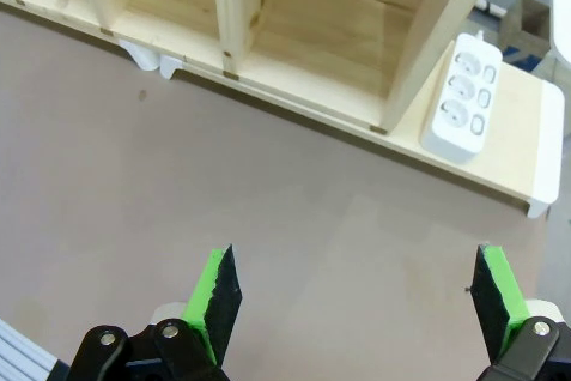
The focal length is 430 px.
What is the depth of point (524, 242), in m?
0.554
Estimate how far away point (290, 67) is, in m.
0.518
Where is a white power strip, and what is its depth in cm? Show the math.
Position in the image: (465, 95)
Endpoints: (440, 87), (492, 106)
Size in the image = √((492 - 440)² + (106 - 87)²) = 55 px
Actual size ≈ 7.1 cm
Distance = focal length × actual size / size in the image = 430 × 7.1 / 55 = 55.5 cm
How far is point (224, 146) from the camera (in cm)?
53.4
